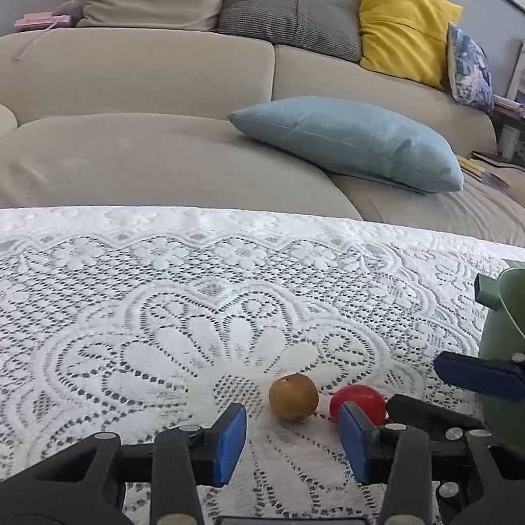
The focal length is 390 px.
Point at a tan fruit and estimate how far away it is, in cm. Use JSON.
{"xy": [294, 395], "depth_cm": 20.4}
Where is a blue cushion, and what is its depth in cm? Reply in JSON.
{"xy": [369, 142], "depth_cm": 63.9}
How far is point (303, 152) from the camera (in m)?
0.67
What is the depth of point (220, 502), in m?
0.17
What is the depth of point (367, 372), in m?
0.26
